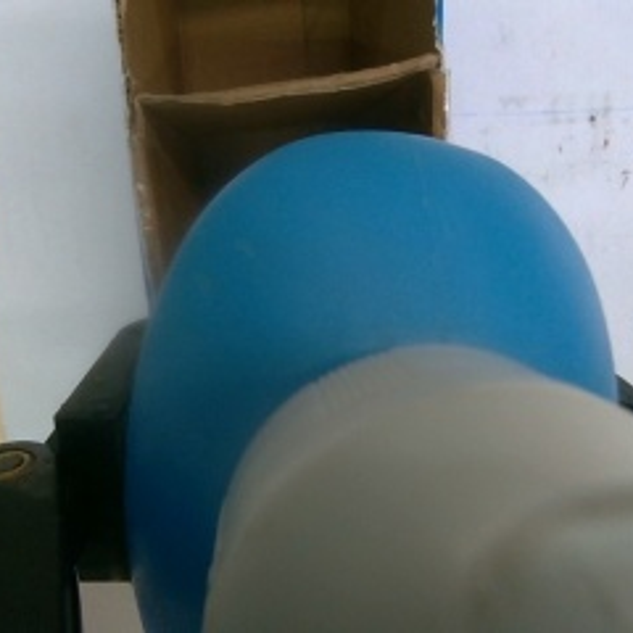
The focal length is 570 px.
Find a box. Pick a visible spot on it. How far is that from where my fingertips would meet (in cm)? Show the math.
Where the fingertips would meet: pixel (326, 355), depth ≈ 11.4 cm
Box: pixel (254, 72), depth ≈ 32.8 cm
Forward = object depth - fingertip depth = 32.8 - 11.4 = 21.4 cm
Right of the fingertips ≈ -2.3 cm
Down from the fingertips ≈ -14.8 cm
Straight-line distance = √(forward² + right² + down²) = √(21.4² + (-2.3)² + (-14.8)²) = 26.1 cm
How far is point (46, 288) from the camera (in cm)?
36.3
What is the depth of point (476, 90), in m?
0.336
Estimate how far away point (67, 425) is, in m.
0.083
